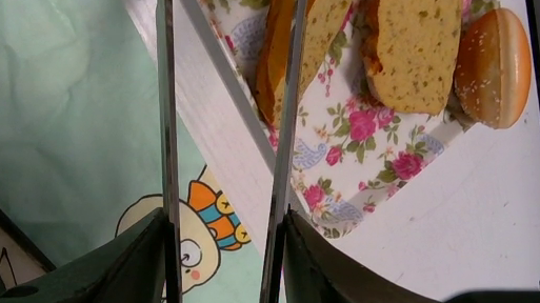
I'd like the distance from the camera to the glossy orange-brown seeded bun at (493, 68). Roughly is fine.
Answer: 28 cm
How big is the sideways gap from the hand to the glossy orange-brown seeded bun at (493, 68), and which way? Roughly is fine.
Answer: Right by 18 cm
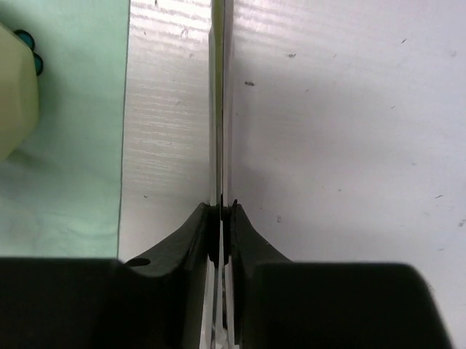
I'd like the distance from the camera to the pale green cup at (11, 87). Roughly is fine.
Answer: 10 cm
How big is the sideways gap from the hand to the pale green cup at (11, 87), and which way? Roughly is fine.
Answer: Left by 8 cm
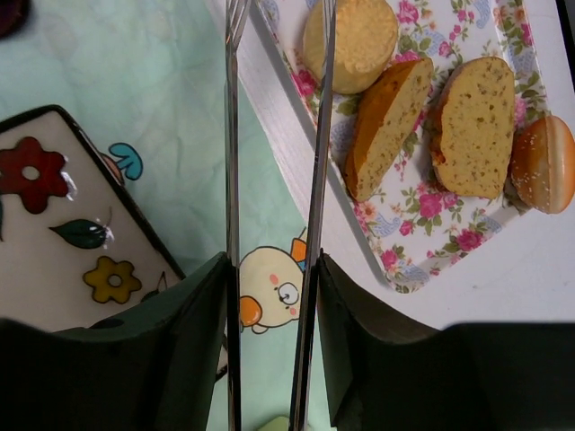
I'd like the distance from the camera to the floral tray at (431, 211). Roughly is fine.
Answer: 31 cm
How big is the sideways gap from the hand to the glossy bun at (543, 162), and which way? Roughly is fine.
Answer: Right by 22 cm
